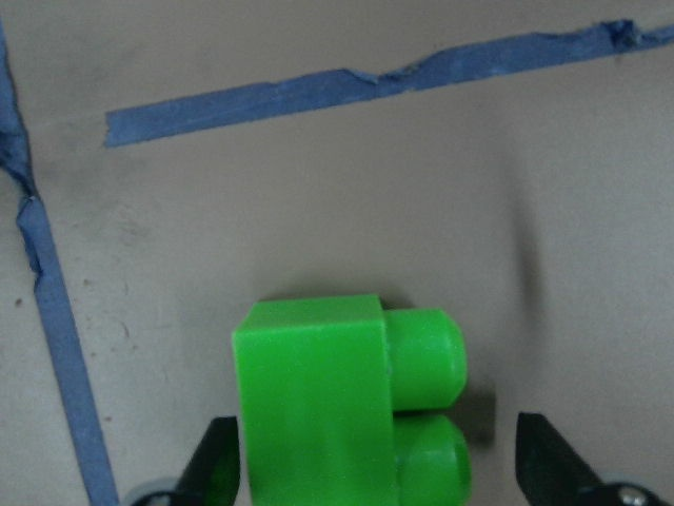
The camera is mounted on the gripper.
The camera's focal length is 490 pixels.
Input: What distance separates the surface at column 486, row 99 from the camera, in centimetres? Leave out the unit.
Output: 14.2
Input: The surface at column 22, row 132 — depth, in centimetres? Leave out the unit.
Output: 14.6
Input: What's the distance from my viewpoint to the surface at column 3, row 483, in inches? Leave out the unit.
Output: 6.4
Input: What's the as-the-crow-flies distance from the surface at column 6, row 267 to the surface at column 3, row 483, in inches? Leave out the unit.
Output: 2.9
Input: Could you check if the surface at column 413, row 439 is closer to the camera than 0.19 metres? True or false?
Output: True.
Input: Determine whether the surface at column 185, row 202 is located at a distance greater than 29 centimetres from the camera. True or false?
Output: False.
